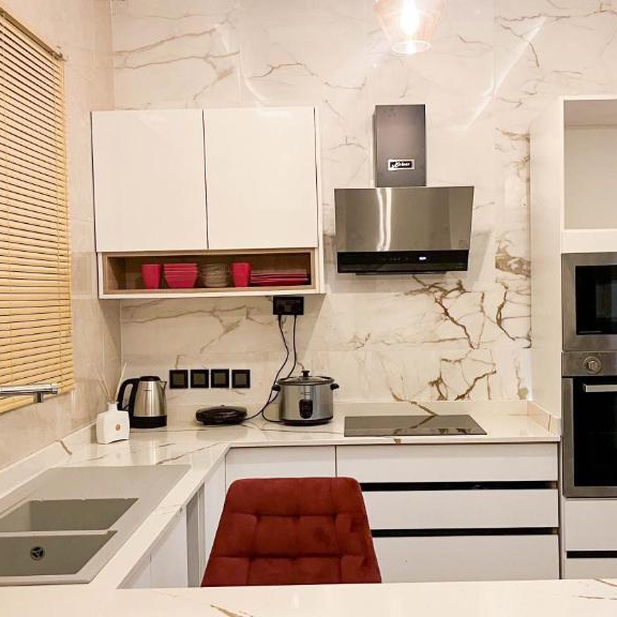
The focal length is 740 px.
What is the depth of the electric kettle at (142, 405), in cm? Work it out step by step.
Opposite edges: (141, 376), (141, 428)
True size ~ 23.0 cm
Size in the image = 428 - 376 = 52 px
Depth = focal length * true size / size in the image = 740 * 23.0 / 52 = 327.3 cm
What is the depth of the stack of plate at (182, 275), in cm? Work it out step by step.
Opposite edges: (162, 273), (198, 273)
True size ~ 15.4 cm
Size in the image = 198 - 162 = 36 px
Depth = focal length * true size / size in the image = 740 * 15.4 / 36 = 316.6 cm
